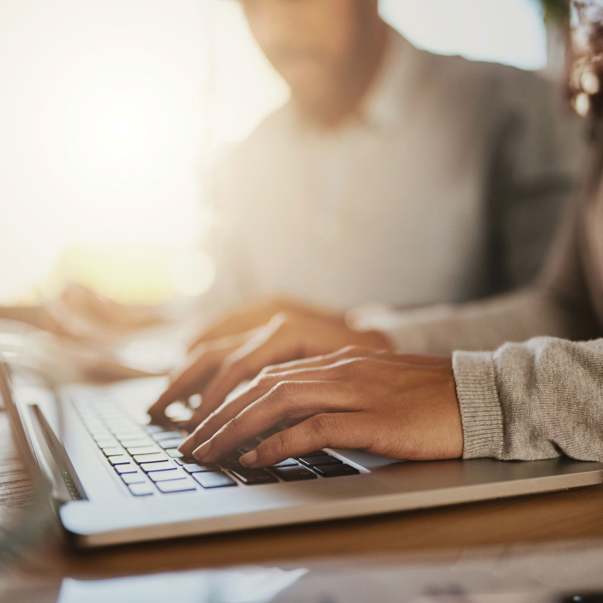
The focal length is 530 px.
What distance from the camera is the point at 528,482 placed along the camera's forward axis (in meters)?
0.33

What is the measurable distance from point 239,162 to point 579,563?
1464mm

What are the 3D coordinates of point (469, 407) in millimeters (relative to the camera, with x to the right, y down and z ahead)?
(118, 75, 375)

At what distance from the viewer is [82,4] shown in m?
1.38

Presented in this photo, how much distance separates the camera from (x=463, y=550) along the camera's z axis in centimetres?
27

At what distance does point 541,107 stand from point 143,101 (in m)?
1.05

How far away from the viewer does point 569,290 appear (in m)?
0.87

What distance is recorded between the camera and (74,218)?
1.42 m

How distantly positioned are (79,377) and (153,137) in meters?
0.91

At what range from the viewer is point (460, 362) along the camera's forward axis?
407mm

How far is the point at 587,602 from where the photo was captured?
23 cm

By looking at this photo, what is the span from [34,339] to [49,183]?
639 mm

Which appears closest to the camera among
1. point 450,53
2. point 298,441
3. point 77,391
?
point 298,441

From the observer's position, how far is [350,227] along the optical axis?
4.95 ft

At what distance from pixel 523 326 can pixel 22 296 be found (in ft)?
3.94

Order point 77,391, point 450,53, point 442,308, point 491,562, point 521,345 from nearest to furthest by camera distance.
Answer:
1. point 491,562
2. point 521,345
3. point 77,391
4. point 442,308
5. point 450,53

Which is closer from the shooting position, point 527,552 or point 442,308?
point 527,552

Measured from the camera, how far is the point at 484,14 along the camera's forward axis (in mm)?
1434

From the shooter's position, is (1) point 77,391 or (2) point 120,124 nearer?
(1) point 77,391

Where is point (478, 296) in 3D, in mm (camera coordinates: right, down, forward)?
(479, -13, 1434)

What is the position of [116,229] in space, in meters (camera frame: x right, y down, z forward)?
(-0.50, -0.20, 1.44)

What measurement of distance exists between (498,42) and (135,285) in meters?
1.18
